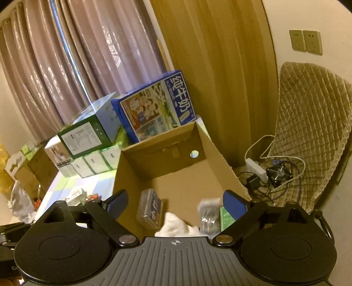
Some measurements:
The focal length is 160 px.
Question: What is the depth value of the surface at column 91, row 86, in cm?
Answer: 133.2 cm

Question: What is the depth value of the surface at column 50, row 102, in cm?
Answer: 132.1 cm

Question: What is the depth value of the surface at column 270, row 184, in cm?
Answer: 67.4 cm

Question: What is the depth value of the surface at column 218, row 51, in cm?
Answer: 58.7 cm

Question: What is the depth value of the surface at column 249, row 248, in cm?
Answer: 4.9 cm

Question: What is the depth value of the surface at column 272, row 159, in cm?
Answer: 76.4 cm

